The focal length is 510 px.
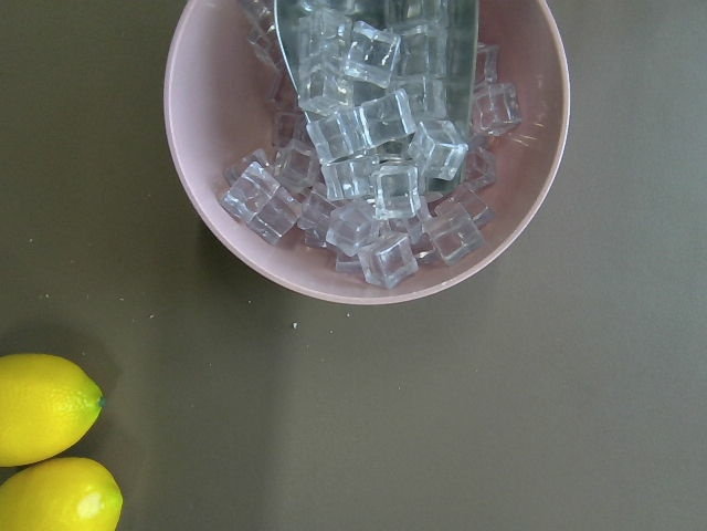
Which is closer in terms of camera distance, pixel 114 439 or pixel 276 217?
pixel 276 217

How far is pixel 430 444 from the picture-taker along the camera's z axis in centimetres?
35.9

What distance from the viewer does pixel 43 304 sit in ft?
1.158

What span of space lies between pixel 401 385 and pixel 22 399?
0.238 m

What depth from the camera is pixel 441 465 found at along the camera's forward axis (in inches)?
14.18

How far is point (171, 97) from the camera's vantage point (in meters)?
0.253

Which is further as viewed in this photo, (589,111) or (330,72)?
(589,111)

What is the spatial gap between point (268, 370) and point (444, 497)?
0.153m

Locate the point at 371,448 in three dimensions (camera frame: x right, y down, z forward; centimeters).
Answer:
(1.2, 13.0, 35.9)

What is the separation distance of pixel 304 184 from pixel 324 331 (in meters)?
0.112

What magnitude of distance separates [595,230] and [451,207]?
131 mm

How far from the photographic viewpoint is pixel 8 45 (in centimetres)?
34.4

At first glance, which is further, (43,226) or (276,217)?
(43,226)

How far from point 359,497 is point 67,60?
1.187 feet

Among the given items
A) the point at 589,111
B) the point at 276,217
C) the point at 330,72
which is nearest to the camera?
the point at 330,72

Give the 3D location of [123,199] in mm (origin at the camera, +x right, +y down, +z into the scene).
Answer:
(-159, -44, 350)

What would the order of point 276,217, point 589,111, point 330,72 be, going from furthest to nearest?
1. point 589,111
2. point 276,217
3. point 330,72

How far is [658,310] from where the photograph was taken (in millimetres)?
355

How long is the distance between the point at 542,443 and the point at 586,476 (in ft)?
0.129

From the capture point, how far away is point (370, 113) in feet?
0.850

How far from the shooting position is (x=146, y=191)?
34.9 centimetres

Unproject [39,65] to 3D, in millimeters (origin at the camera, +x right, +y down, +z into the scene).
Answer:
(-214, -134, 345)

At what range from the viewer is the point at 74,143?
34.7 cm
